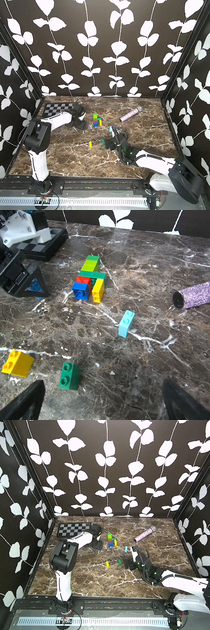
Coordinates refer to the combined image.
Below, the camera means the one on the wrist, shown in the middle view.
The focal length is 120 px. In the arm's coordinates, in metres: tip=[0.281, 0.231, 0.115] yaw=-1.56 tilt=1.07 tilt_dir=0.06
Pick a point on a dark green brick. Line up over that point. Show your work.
Dark green brick: pixel (69, 376)
Spot straight below the gripper: (107, 395)
Offset right in the picture ≈ -0.050 m
Offset up in the picture ≈ 0.018 m
Picture right, in the arm's axes = (cos(yaw), sin(yaw)) = (cos(-1.56), sin(-1.56)) = (0.011, -1.000)
Picture up, in the arm's axes = (-sin(yaw), cos(yaw)) = (1.000, 0.011)
Move = offset right × picture right + offset up × picture up = -0.050 × (0.011, -1.000) + 0.018 × (1.000, 0.011) = (0.017, 0.050) m
Goal = tip + move = (0.281, 0.231) + (0.017, 0.050) = (0.298, 0.281) m
Distance to move = √(0.017² + 0.050²) = 0.053 m
Already lined up (within 0.02 m)? 0.053 ≥ 0.02, so no
